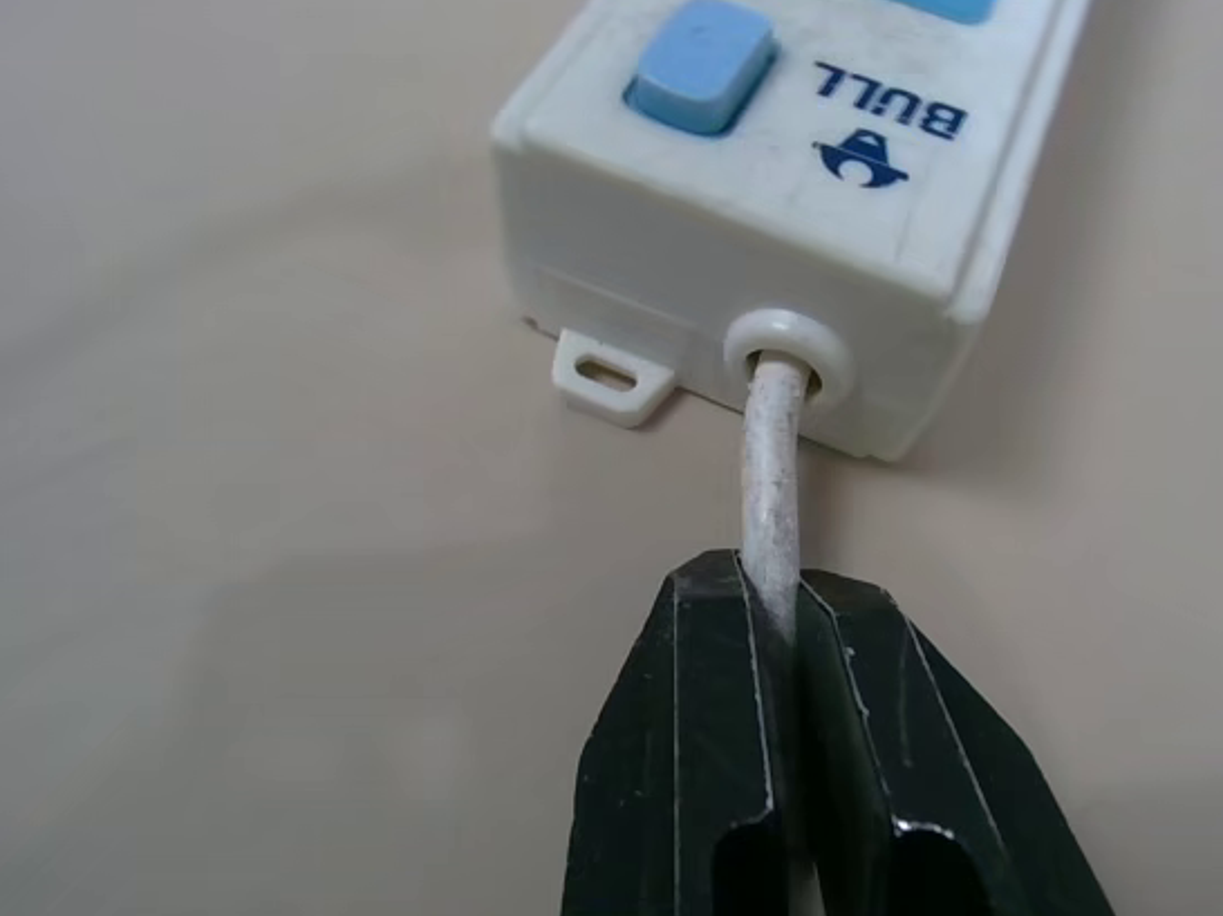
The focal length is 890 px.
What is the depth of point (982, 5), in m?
0.126
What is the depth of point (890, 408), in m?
0.117
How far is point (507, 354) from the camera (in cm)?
13.1
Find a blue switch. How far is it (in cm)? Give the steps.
Position in the image: (695, 63)
Endpoints: (653, 39), (753, 89)
Size in pixels = sqrt((753 - 653)^2 + (89 - 39)^2) = 112 px
Real size: about 1.4 cm
Depth = focal length * real size / size in pixels = 890 * 1.4 / 112 = 11.1 cm
